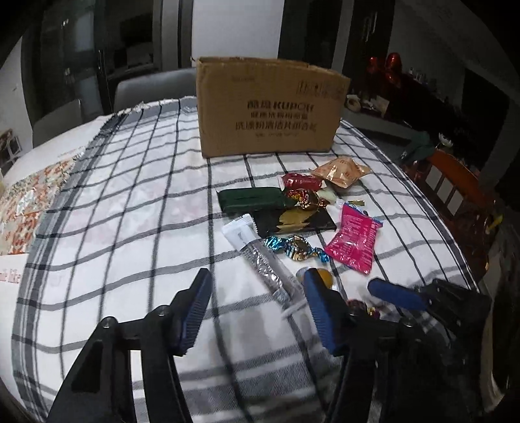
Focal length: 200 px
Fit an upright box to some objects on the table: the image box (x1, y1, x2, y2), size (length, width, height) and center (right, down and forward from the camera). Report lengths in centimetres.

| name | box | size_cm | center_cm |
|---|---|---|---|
| blue wrapped candy | [264, 236, 330, 263] | [6.4, 1.7, 1.6] | [3.6, 3.7, 19.1] |

